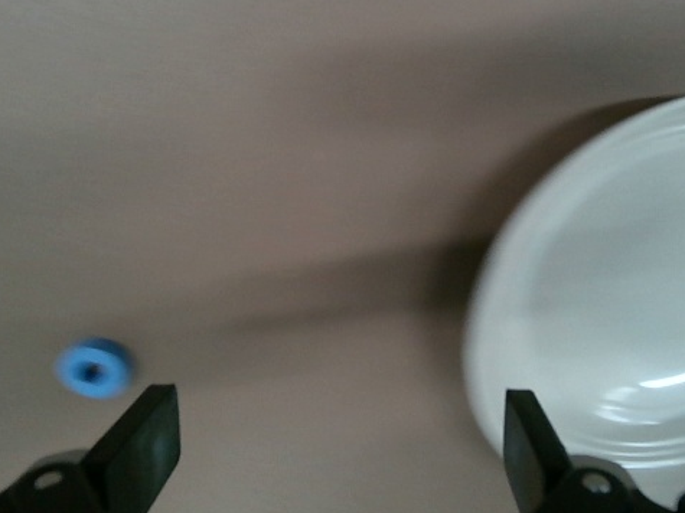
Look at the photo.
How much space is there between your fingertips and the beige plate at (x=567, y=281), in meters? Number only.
0.117
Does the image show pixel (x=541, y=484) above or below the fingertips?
below
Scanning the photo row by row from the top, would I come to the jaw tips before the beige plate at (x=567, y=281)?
no
